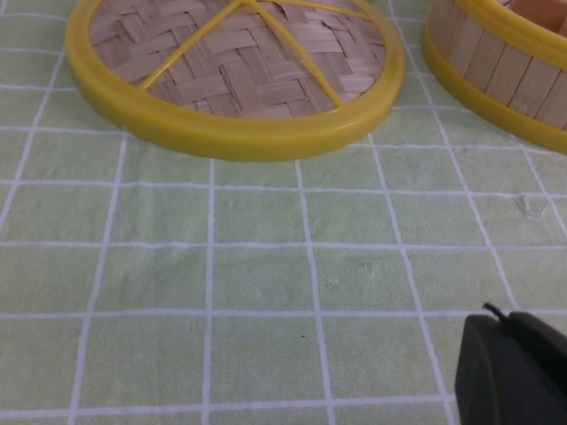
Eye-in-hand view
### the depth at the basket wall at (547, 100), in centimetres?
~32.3 cm.

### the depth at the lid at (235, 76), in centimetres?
~30.3 cm.

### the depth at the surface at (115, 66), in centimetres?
~30.2 cm.

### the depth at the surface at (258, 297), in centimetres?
~23.7 cm.

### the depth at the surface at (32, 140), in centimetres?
~28.6 cm.

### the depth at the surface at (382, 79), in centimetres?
~33.8 cm.

